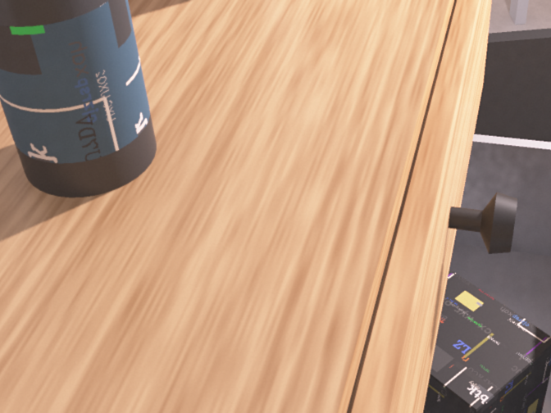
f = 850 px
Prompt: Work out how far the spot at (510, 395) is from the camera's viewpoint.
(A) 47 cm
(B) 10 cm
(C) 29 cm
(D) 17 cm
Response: (A) 47 cm

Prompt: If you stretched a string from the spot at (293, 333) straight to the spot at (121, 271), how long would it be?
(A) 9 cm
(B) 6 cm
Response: (B) 6 cm

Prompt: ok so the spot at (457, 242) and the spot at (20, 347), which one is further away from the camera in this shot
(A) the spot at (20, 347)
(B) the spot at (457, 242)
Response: (B) the spot at (457, 242)

